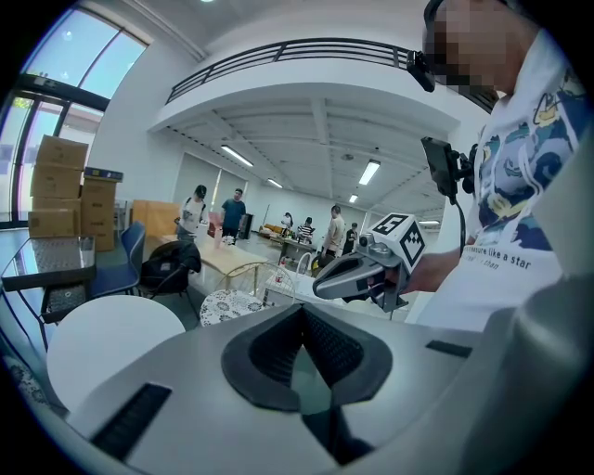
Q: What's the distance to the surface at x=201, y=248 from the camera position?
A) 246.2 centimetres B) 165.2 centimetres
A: B
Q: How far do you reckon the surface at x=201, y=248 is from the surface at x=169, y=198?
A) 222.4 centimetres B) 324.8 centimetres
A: B
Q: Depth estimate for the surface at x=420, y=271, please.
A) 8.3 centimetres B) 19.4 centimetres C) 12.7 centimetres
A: B
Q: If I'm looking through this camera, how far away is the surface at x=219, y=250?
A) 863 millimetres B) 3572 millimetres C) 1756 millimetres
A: C
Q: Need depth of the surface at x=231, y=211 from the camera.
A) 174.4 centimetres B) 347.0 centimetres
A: B
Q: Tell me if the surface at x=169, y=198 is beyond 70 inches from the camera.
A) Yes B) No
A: A
